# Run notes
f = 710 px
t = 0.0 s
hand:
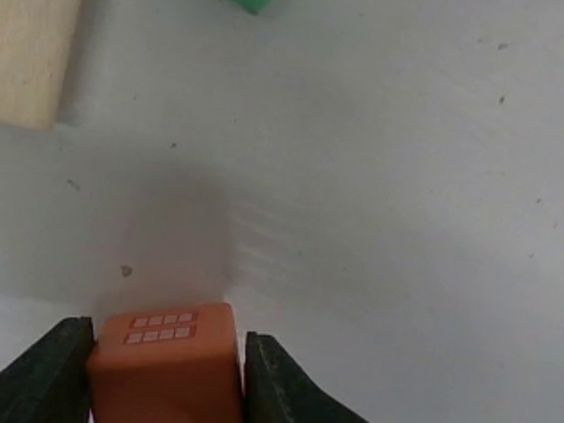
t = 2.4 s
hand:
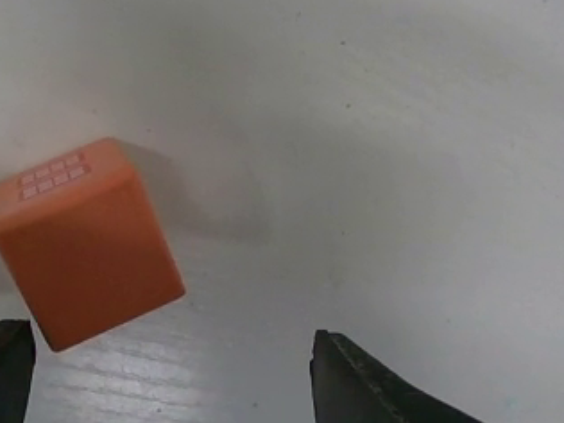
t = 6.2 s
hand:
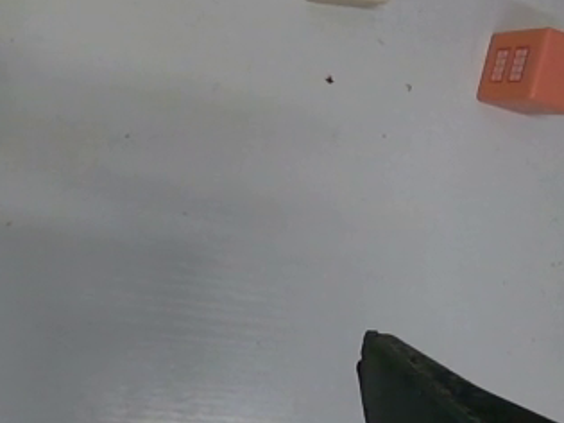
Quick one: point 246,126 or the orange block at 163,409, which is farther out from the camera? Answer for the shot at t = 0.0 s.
point 246,126
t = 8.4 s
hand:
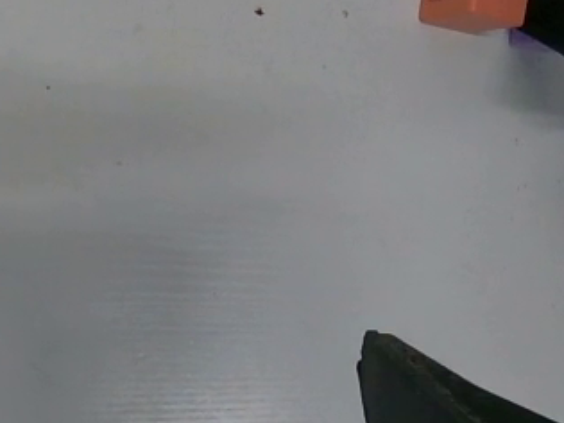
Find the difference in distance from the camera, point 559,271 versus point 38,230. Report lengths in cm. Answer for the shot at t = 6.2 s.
about 12.6 cm
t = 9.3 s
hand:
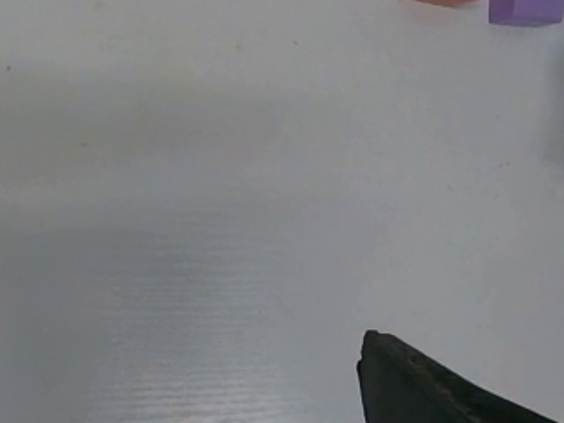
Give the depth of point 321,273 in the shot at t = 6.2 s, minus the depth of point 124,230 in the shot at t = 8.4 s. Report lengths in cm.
4.3 cm
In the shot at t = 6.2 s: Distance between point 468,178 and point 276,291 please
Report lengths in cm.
about 10.5 cm
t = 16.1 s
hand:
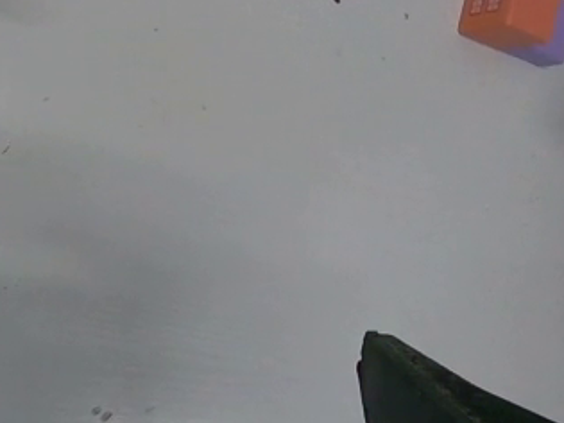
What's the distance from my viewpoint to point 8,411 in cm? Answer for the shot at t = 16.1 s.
about 25.5 cm
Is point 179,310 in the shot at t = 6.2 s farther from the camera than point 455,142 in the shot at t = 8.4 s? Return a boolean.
false
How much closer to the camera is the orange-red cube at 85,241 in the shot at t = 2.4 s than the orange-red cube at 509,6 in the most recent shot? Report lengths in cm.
20.1 cm
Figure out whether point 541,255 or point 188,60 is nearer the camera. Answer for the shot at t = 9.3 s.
point 188,60
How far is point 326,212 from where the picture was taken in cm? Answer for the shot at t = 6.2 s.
about 29.4 cm
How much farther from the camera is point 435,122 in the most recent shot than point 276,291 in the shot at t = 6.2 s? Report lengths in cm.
6.4 cm
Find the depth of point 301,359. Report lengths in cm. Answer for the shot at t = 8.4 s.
about 30.0 cm
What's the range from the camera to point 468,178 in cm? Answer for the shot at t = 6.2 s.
about 32.8 cm
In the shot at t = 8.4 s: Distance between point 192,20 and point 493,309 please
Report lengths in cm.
about 20.1 cm
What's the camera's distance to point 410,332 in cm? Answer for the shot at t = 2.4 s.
about 20.1 cm
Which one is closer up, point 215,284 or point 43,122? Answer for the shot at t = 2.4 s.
point 43,122
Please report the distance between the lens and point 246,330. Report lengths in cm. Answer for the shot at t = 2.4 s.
about 18.1 cm
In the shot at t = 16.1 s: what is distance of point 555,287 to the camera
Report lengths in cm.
about 41.0 cm
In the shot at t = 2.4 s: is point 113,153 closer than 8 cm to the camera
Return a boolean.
false
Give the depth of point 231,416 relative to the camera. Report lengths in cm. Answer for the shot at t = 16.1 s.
about 30.7 cm
